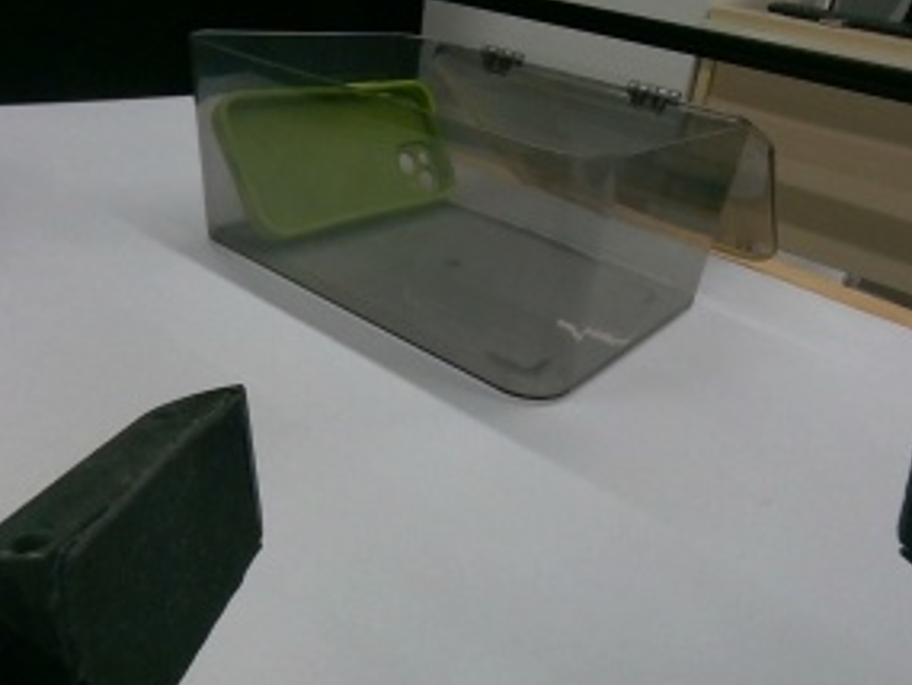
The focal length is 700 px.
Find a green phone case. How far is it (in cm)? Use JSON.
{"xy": [328, 155], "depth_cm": 29.0}
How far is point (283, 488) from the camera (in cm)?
21.7
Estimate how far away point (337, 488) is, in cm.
22.0
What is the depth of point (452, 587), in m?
0.193
